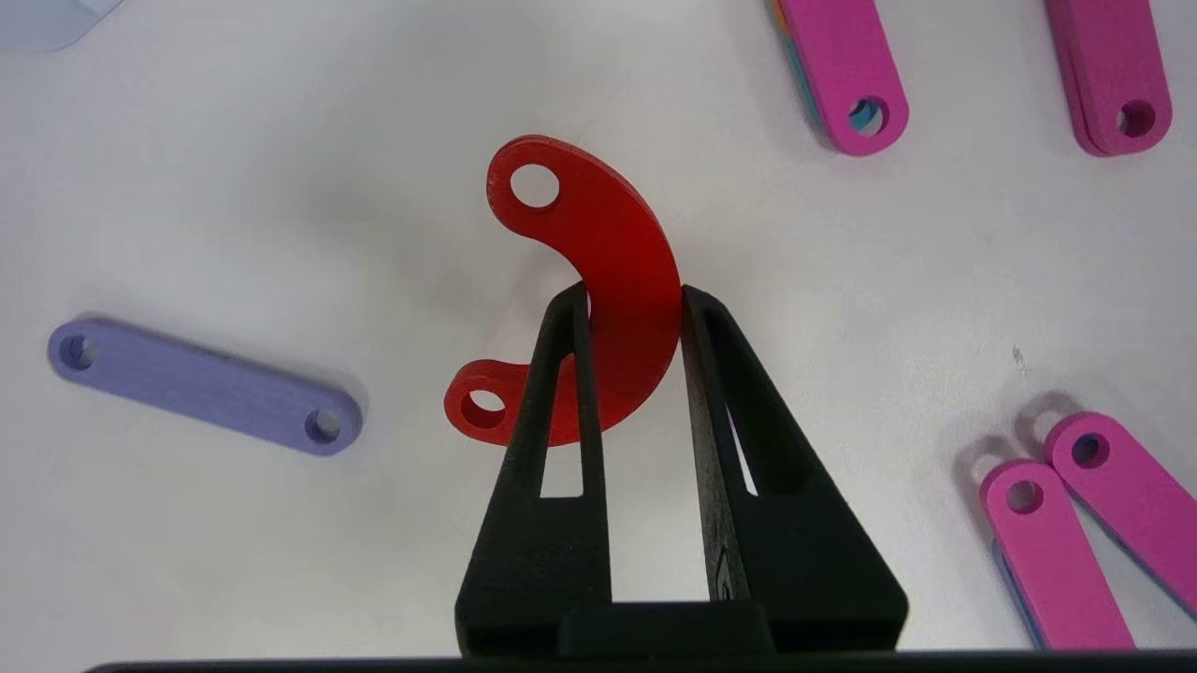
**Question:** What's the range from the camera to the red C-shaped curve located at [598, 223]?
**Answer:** 4.8 in

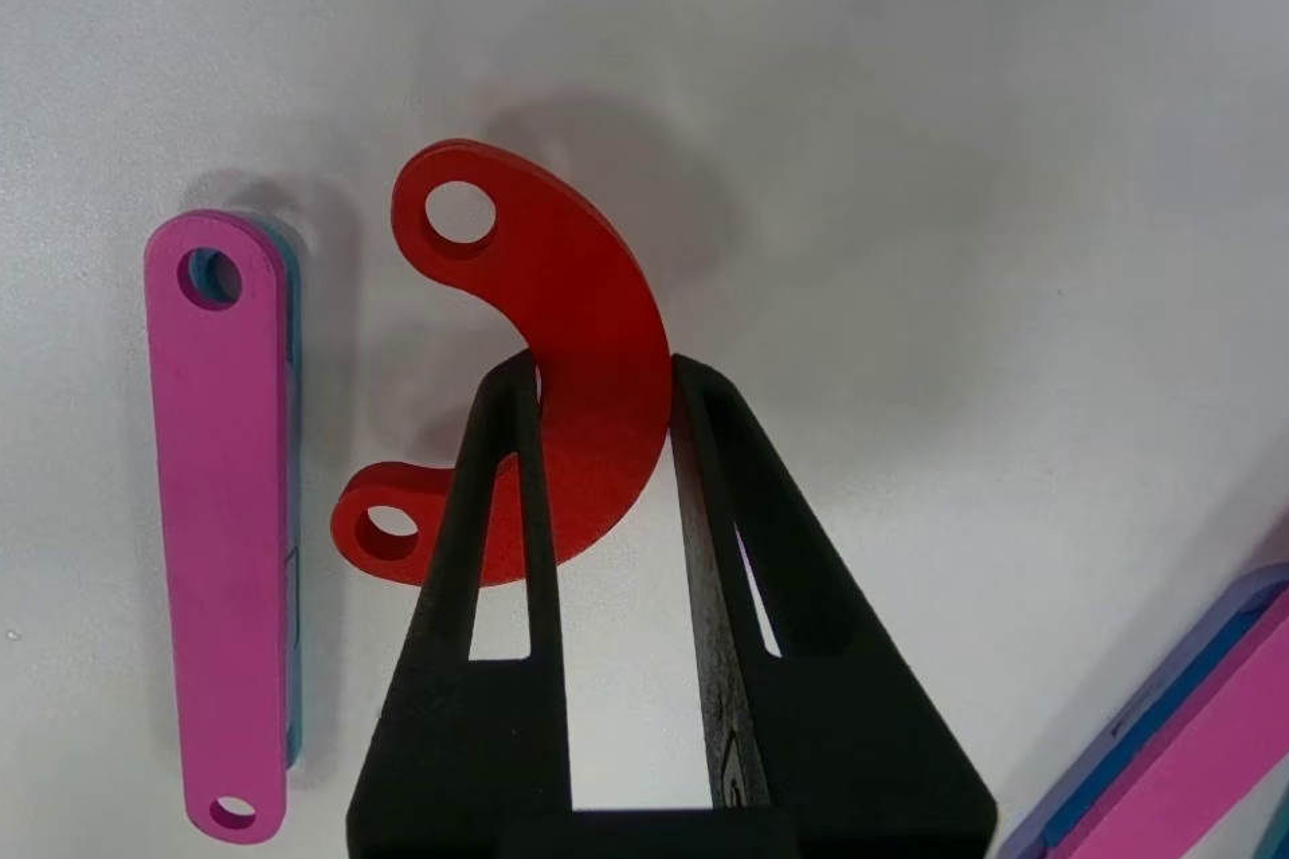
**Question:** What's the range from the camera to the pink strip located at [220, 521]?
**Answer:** 5.7 in

